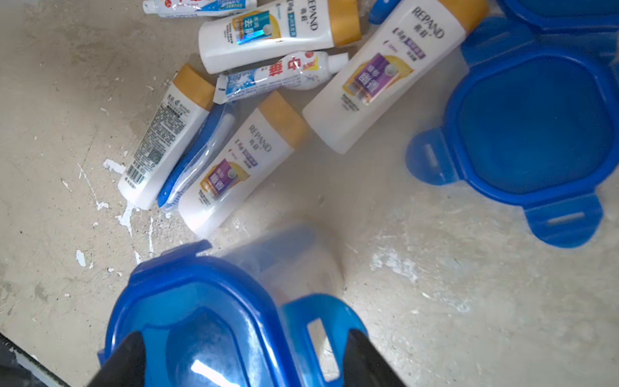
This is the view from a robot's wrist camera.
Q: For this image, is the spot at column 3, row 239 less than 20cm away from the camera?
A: no
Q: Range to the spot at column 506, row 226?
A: about 24cm
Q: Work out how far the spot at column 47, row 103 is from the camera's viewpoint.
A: about 32cm
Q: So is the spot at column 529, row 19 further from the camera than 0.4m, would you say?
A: no
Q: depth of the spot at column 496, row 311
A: about 25cm
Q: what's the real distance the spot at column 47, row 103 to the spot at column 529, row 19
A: about 42cm
